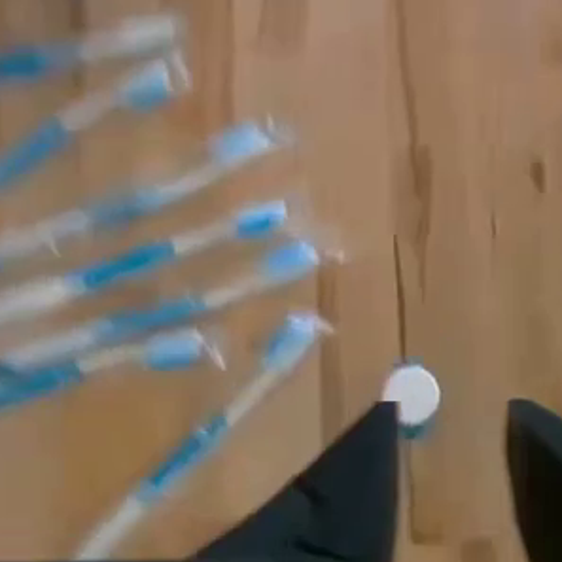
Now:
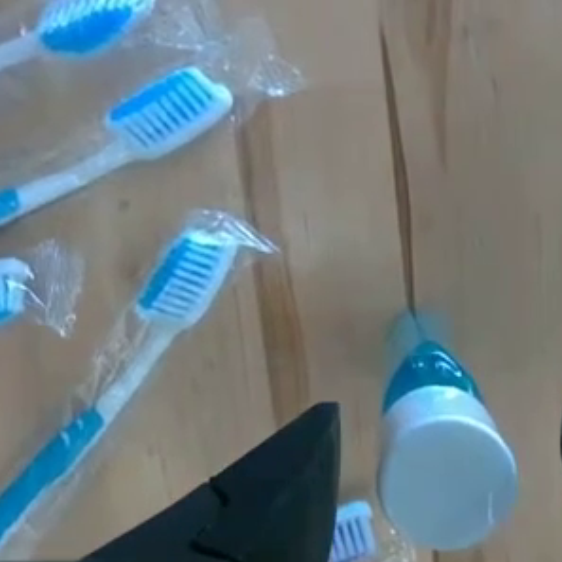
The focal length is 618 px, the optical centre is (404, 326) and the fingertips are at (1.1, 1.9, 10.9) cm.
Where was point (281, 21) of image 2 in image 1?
[346, 227]
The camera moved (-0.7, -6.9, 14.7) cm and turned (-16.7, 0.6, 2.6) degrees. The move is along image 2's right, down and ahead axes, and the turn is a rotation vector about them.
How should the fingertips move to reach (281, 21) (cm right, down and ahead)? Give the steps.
Same point in image 1: (346, 227)
Lens distortion: small
With the camera's turn undone = (346, 227) rotated by (16.7, -0.6, -2.6) degrees = (324, 30)
Shift in x = 324 - 281 = 43 px
Pixels from centre = 324 - 404 = -80 px
Depth = (focal length * move right - pixels from centre * move ahead) / shift = (618 * (-0.7) - (-80) * 14.7) / 43 = (-432.6 - (-1176)) / 43 = 743.4 / 43 = 17.3 cm
Right of the camera = (x - centre x) * depth / focal length = (281 - 404) * 17.3 / 618 = -3.4 cm
Down from the camera = (y - centre y) * depth / focal length = (21 - 326) * 17.3 / 618 = -8.5 cm
From the fingertips = (right, down, depth) - fingertips = (-3.4, -8.5, 17.3) - (1.1, 1.9, 10.9) = (-4.5, -10.4, 6.4) cm
Between the fingers? no
